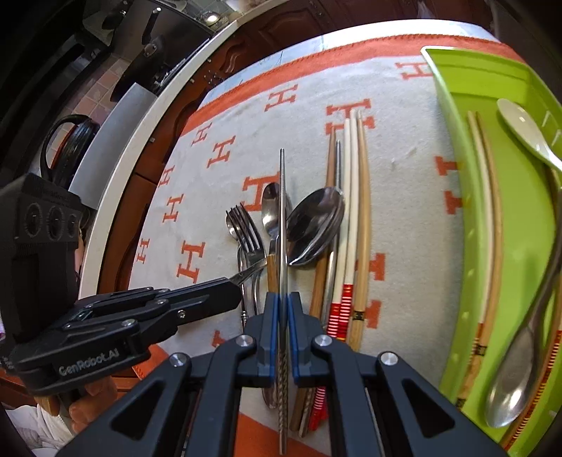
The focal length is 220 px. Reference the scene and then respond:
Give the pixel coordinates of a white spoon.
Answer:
[523, 137]

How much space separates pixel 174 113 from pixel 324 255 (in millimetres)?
555

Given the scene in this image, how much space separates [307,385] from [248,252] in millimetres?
123

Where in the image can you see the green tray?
(520,193)

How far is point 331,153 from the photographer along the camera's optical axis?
0.161 metres

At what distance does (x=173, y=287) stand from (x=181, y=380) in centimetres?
20.2

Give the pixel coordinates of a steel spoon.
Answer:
(516,380)

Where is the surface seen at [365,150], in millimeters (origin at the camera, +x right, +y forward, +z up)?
(64, 145, 70)

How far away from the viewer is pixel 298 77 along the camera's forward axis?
233 millimetres

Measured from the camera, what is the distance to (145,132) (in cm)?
37.2

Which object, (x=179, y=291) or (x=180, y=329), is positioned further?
(x=180, y=329)

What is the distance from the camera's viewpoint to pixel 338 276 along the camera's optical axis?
12.7cm

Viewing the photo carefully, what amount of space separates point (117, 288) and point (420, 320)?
0.520 m

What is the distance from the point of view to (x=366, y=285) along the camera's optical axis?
11.8 cm

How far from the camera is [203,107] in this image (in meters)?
0.396

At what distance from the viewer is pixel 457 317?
8.4 centimetres

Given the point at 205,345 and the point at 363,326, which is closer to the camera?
the point at 363,326

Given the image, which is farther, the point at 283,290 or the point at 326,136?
the point at 326,136

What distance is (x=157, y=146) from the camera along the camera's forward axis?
42.3 centimetres

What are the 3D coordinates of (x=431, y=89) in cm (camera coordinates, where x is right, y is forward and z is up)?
(13.8, 12.3, 14.1)
